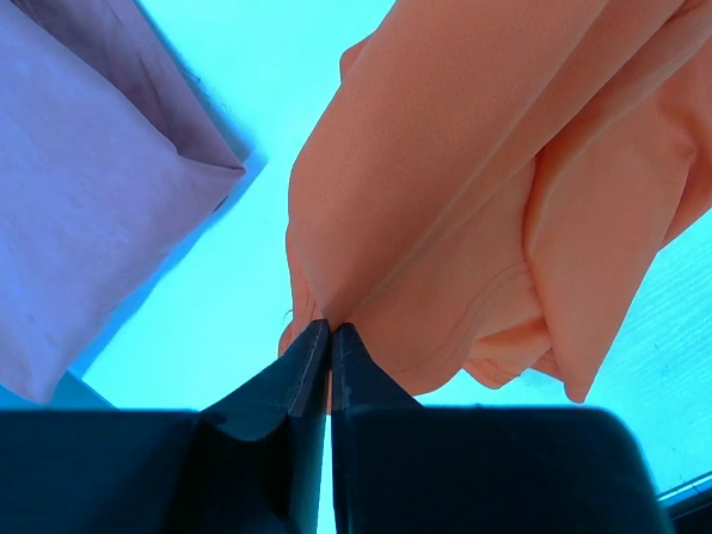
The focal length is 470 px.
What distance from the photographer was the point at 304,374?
99 mm

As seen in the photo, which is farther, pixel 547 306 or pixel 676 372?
pixel 676 372

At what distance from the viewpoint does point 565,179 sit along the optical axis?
8.97 inches

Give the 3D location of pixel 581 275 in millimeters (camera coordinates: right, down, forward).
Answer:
(120, 5, 249)

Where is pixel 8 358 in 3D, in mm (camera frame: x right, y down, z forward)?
(-267, 71, 350)

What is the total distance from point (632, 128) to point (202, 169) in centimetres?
21.5

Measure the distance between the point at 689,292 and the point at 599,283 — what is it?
6.1 centimetres

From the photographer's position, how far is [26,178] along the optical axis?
26.4cm

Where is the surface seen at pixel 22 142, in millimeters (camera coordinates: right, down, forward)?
(-185, -69, 255)

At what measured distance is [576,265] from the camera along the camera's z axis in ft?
0.81

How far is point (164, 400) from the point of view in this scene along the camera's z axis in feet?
1.30

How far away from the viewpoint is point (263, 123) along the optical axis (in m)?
0.28

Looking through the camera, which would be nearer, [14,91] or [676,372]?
[14,91]

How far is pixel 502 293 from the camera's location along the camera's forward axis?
249 mm

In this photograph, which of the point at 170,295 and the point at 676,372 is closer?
the point at 676,372

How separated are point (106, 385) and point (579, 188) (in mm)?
401

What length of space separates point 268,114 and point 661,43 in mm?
198

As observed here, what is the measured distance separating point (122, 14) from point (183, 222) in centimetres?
12.2

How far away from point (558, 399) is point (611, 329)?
0.07 m

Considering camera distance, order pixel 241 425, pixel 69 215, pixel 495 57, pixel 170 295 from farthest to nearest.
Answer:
pixel 170 295, pixel 69 215, pixel 495 57, pixel 241 425

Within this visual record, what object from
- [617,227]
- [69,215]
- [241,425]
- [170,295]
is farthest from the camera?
[170,295]

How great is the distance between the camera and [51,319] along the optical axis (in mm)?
307

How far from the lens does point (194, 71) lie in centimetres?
27.9
